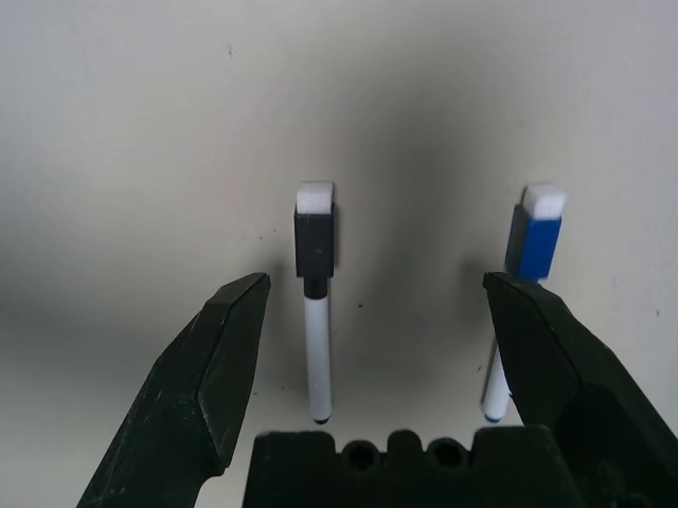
In terms of distance to the camera, between the spot at pixel x=45, y=62 and the spot at pixel x=311, y=302 the larger belongs to the spot at pixel x=311, y=302.
The camera sees the spot at pixel x=277, y=287 at a depth of 6 inches.
The distance separating the spot at pixel x=311, y=302 and the spot at pixel x=158, y=397 is roughly 3 inches.
When the spot at pixel x=158, y=397 and the spot at pixel x=291, y=93 are compared by distance to the camera, the closer is the spot at pixel x=158, y=397.
